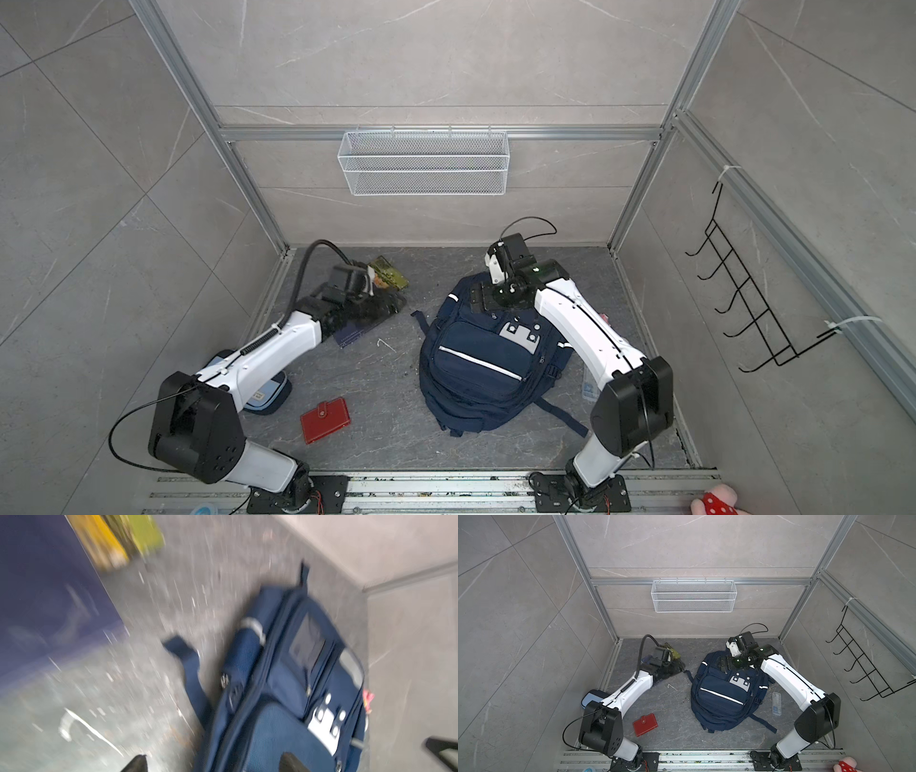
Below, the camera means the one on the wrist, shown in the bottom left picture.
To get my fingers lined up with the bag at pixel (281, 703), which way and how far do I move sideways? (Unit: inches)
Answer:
Roughly 4.0 in to the right.
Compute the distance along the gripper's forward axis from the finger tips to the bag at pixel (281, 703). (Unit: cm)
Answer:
16.0 cm forward.
